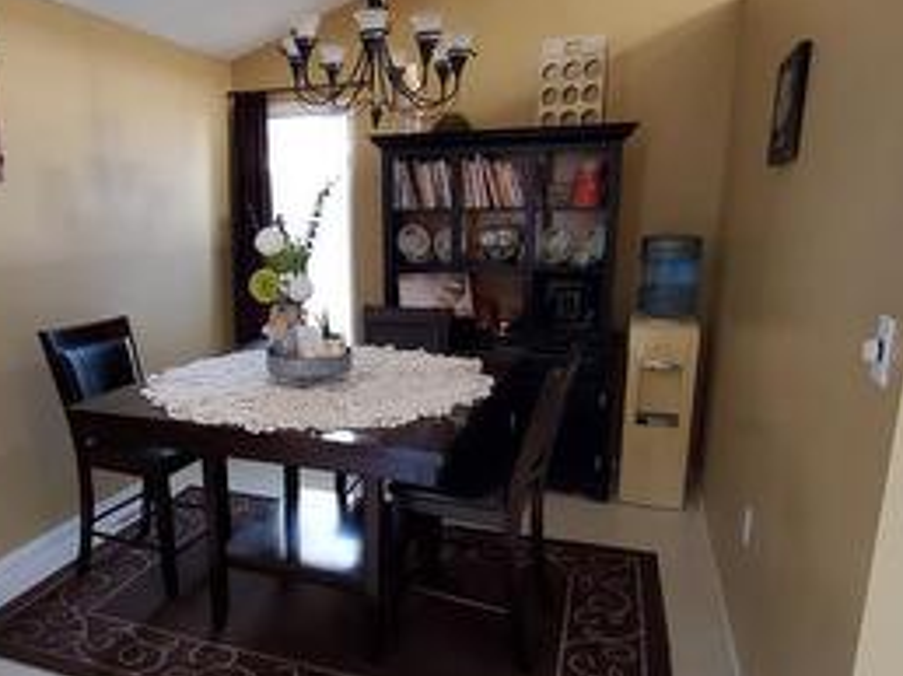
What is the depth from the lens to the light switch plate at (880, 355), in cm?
115.6
